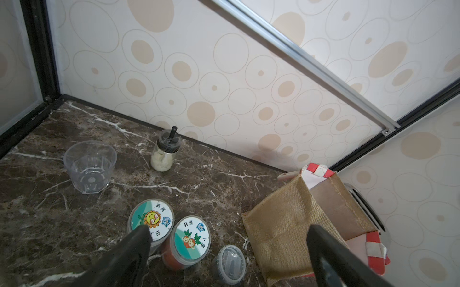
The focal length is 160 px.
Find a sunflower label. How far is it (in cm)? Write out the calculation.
Pixel: (152, 214)
Opposite edges: (136, 209), (171, 228)
Size in the image = √((171 - 136)² + (228 - 209)²) = 40 px
True size ≈ 7.6 cm
Depth = focal length × true size / size in the image = 160 × 7.6 / 40 = 30.4 cm
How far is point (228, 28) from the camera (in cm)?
43.1
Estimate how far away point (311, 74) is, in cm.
53.4
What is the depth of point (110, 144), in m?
0.456
